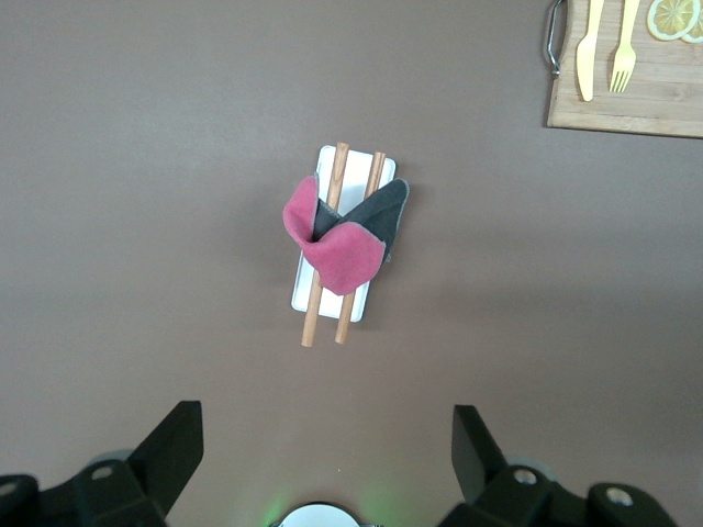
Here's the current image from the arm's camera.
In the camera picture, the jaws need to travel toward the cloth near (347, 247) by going up.
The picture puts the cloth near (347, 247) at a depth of forty-six centimetres.
